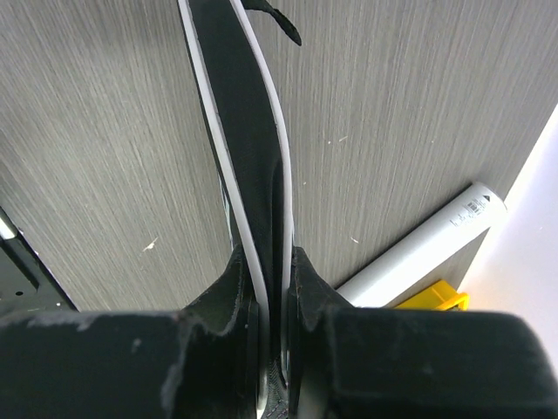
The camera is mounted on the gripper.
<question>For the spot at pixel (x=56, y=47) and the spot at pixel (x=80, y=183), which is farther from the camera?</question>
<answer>the spot at pixel (x=80, y=183)</answer>
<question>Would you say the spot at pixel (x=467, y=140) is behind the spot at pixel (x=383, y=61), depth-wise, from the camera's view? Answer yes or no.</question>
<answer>yes</answer>
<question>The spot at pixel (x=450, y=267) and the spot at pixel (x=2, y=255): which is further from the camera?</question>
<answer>the spot at pixel (x=450, y=267)</answer>
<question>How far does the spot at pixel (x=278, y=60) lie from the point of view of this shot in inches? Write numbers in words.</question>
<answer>twelve inches</answer>
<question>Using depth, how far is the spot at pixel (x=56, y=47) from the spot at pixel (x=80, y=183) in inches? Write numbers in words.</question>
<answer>four inches</answer>
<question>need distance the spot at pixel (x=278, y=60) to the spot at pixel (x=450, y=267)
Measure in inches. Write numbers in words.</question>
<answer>twenty-four inches</answer>
